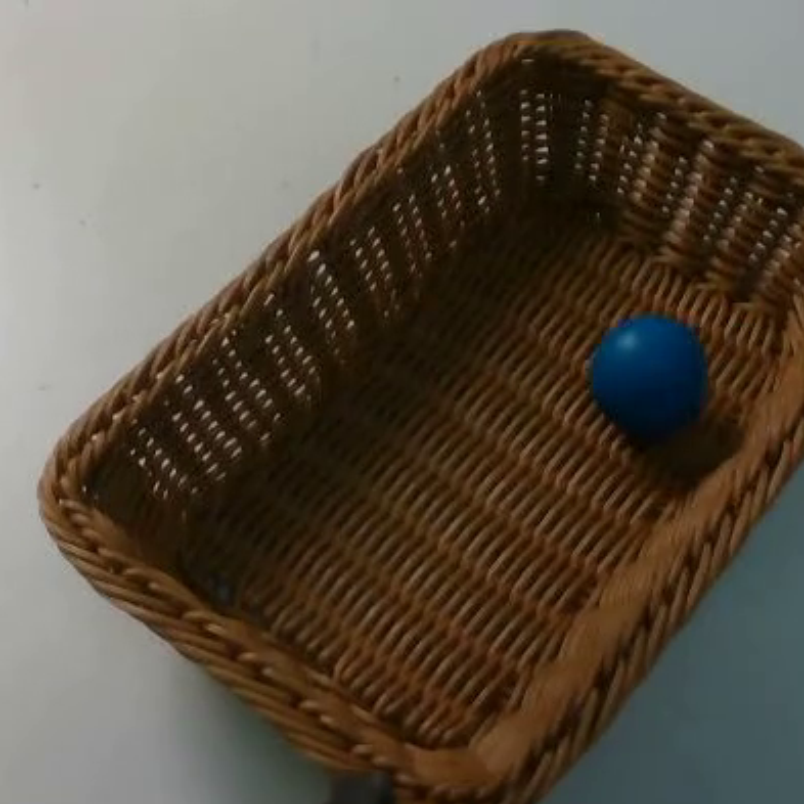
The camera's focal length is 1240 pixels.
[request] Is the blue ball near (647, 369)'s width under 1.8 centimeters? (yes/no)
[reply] no
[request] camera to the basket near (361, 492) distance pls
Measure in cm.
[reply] 46.9 centimeters
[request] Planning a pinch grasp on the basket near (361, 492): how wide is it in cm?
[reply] 19.8 centimeters
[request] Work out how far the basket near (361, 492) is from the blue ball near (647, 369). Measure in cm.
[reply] 11.4 centimeters
